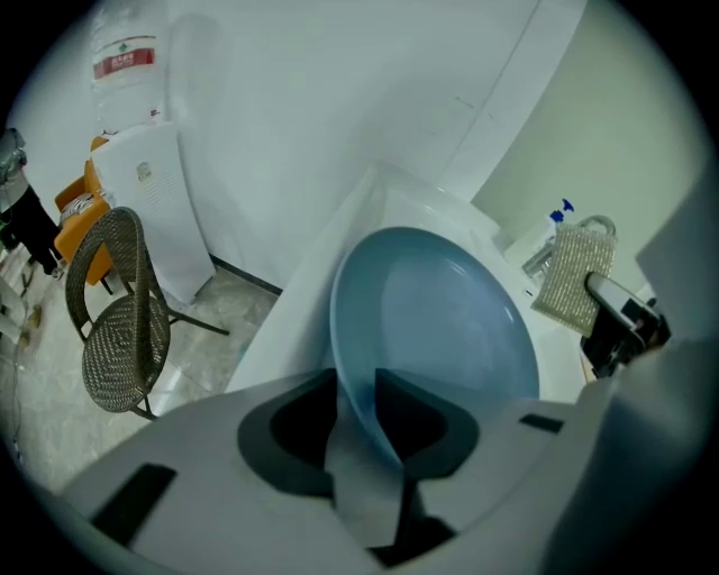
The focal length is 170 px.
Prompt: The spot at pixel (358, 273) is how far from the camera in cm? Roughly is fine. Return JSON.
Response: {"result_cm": 14}

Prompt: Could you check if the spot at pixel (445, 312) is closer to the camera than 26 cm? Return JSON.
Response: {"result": true}

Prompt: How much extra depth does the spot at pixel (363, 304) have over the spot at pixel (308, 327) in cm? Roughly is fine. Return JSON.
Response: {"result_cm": 4}

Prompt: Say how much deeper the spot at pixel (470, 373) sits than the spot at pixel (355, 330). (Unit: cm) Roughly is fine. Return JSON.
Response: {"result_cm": 2}

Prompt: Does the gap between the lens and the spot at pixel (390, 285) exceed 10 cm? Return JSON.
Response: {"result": true}

